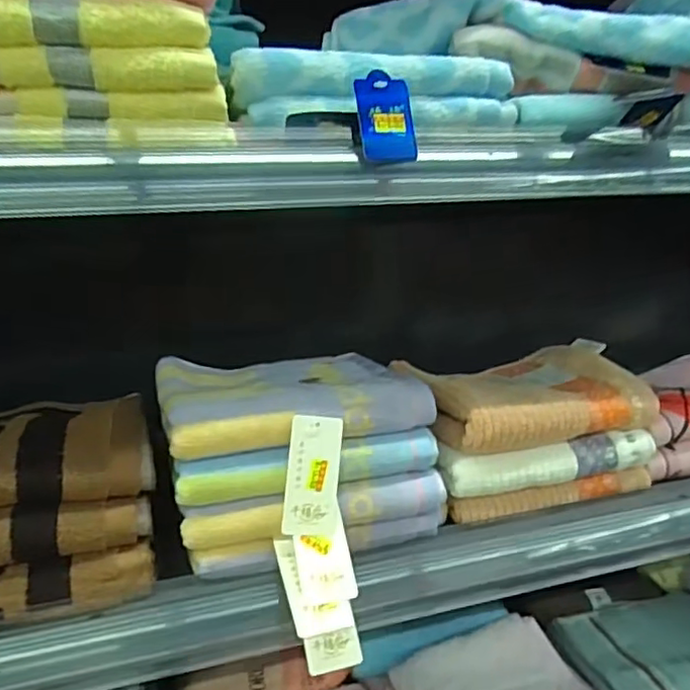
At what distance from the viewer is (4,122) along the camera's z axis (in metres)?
0.342

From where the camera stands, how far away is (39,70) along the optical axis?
34.0 cm

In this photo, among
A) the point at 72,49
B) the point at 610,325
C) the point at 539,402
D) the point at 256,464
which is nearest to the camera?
the point at 72,49

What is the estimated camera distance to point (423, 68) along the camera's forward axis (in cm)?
40.8

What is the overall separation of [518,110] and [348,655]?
0.389 m

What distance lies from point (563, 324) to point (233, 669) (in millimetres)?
714

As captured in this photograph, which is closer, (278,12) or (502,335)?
(502,335)

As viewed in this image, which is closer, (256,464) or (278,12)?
(256,464)

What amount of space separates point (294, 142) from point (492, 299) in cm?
70.8

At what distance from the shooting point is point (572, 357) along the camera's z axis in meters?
0.593

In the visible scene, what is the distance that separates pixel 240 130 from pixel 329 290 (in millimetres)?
671

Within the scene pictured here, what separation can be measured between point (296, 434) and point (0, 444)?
0.613 feet

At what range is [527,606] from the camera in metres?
0.726

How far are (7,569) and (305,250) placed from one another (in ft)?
2.422

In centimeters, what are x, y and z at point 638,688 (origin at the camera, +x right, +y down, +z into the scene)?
(28.2, 33.0, 58.8)

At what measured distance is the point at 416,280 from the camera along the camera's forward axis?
1054 mm

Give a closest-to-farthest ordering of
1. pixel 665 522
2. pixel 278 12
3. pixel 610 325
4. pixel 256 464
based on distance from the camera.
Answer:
1. pixel 256 464
2. pixel 665 522
3. pixel 610 325
4. pixel 278 12

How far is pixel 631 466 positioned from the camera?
518mm

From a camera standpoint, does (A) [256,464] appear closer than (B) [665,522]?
Yes

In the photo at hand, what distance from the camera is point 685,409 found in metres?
0.555

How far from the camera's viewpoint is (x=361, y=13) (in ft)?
1.578

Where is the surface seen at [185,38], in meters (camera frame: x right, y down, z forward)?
(-0.092, -0.177, 0.353)

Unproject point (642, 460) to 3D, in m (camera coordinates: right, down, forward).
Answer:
(0.252, 0.098, 0.519)
